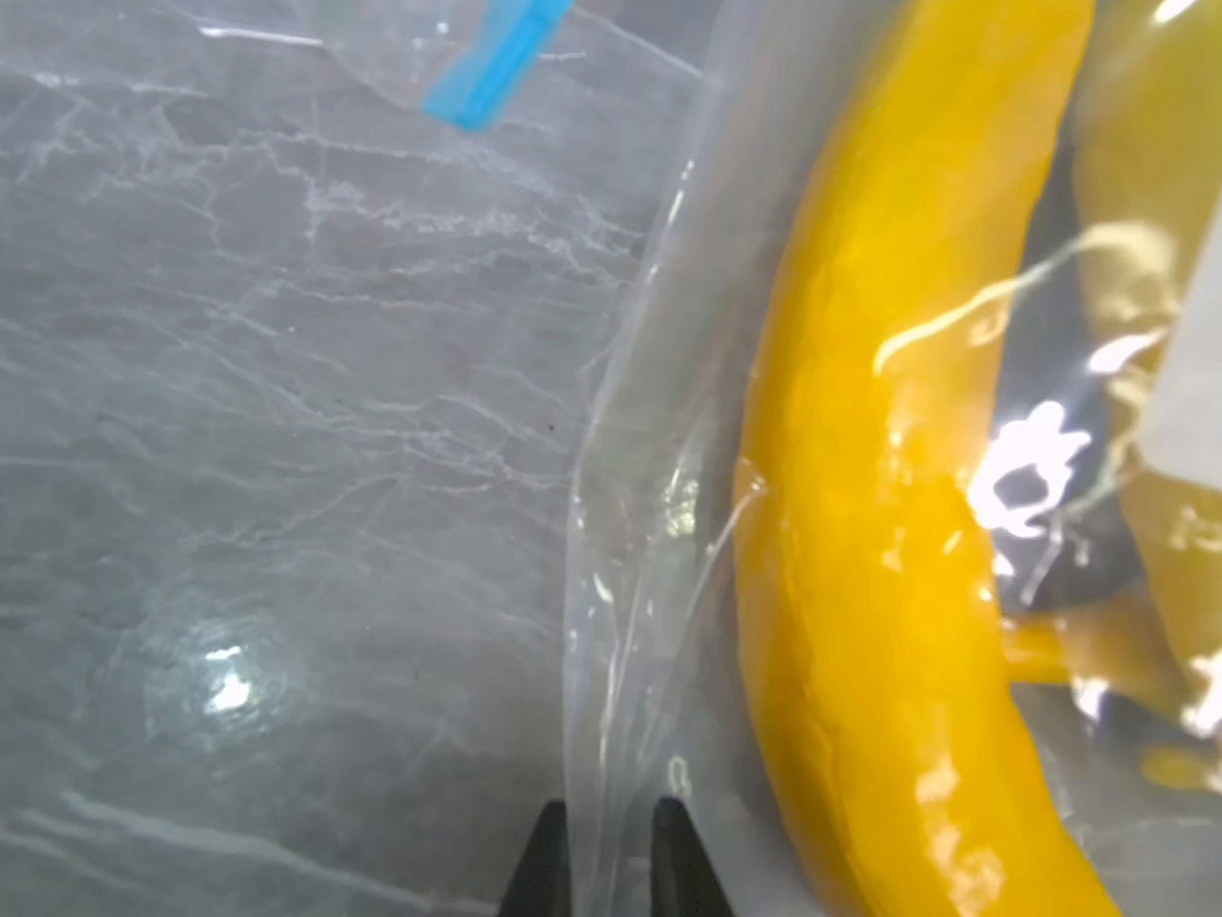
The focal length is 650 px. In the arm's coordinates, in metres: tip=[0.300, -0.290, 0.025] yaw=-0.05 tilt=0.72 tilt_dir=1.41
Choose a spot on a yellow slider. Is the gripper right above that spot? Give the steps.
Yellow slider: at (898, 750)
Where the gripper would land: (614, 821)
Error right in the image ~ 0.033 m
Error up in the image ~ 0.013 m
Image right, in the arm's axes = (cos(yaw), sin(yaw)) = (cos(-0.05), sin(-0.05)) = (0.999, -0.050)
Image up, in the arm's axes = (-sin(yaw), cos(yaw)) = (0.050, 0.999)
Move = error right * image right + error up * image up = 0.033 * (0.999, -0.050) + 0.013 * (0.050, 0.999) = (0.034, 0.011) m
New position = tip + move = (0.300, -0.290) + (0.034, 0.011) = (0.334, -0.279) m
Distance to move = sqrt(0.034**2 + 0.011**2) = 0.036 m
Lined up (within 0.02 m)? 0.036 >= 0.02, so no
